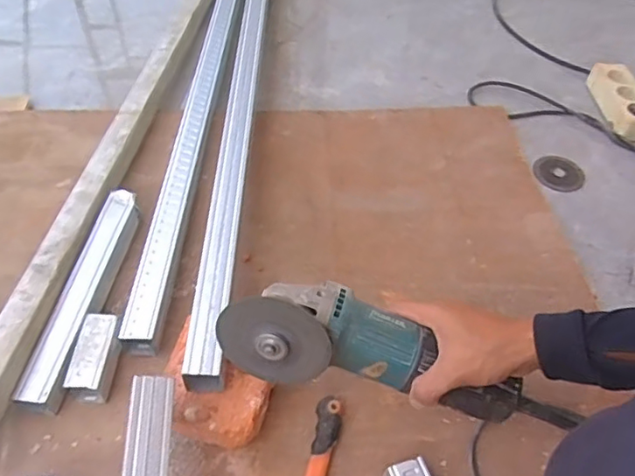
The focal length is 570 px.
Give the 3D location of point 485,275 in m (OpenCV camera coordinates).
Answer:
(0.208, 0.046, 0.704)

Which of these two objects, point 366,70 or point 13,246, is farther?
point 366,70

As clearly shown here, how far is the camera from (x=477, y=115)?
936 mm

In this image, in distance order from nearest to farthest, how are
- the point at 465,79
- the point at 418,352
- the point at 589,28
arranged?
1. the point at 418,352
2. the point at 465,79
3. the point at 589,28

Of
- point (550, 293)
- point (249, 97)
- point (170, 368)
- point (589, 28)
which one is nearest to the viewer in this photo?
point (170, 368)

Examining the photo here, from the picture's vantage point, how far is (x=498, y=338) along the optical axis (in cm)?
47.2

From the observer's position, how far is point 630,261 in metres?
0.75

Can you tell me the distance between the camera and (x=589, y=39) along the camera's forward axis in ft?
3.56

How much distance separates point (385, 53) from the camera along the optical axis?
3.481 feet

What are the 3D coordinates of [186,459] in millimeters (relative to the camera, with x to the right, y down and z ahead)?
(-129, 219, 562)

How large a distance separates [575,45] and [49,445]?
106.8cm

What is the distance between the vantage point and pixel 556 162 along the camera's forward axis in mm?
869

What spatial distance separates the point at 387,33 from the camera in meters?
1.11

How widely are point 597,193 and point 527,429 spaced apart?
407 mm

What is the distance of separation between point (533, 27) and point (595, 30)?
0.12m

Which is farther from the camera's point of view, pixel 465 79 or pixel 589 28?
pixel 589 28

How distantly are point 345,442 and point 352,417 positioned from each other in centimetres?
2.6

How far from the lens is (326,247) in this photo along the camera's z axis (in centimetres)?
73.3

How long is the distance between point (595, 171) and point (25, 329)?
31.42 inches

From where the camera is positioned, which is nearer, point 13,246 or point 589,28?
point 13,246

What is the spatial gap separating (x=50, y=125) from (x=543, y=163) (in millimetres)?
748

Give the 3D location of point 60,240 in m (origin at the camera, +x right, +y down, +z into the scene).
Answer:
(-0.294, 0.003, 0.652)

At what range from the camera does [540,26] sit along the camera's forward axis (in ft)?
3.65
